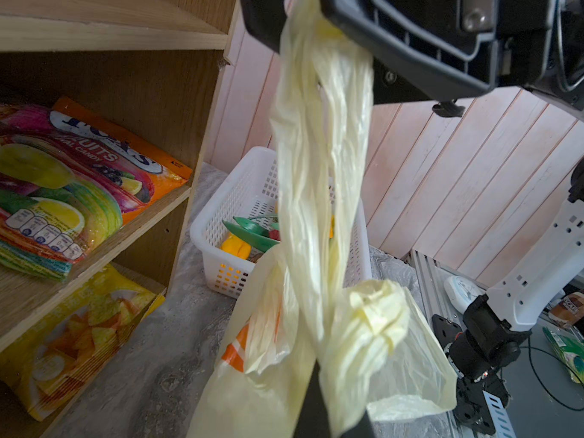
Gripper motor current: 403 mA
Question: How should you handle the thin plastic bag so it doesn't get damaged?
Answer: Keep a firm grip on its gathered top and move it slowly, without snagging it on anything.

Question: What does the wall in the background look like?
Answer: Pale pinkish wooden panelling

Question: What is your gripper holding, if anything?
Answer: A pale yellow plastic bag

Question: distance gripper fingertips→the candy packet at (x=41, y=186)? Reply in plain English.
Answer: Looks like 22.3 cm.

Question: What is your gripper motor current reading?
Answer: 403 mA

